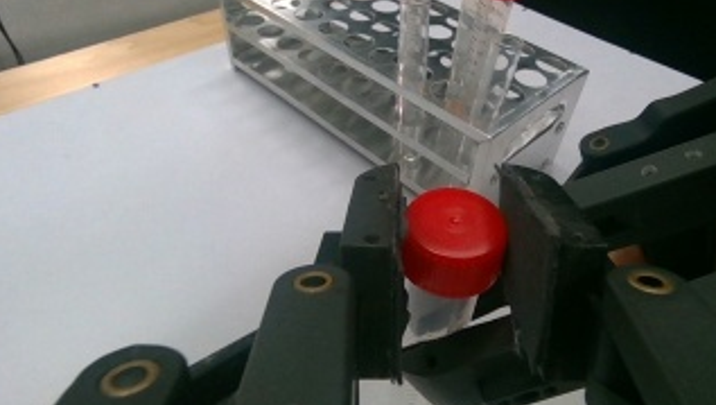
Depth estimate for the spot at 495,231, please. (Unit: cm) Number only.
Answer:
9.7
Hey, which is nearer the camera, the spot at 459,164 or the spot at 168,7?
Answer:
spot at 459,164
Between the spot at 629,317 and the spot at 105,279, which is at greater depth?
Answer:
spot at 105,279
Let me know the depth of the spot at 371,236. (Unit: cm) Number only.
Answer:
8.0
What's the length of the vector from the spot at 5,98 to the spot at 459,164 (cm)? Number only.
Answer:
36.4
So how far is the spot at 629,317 from the spot at 495,231 (cm)? Number only.
Answer:
3.8
i need the depth for the spot at 5,98
(Unit: cm) Number only.
Answer:
40.4
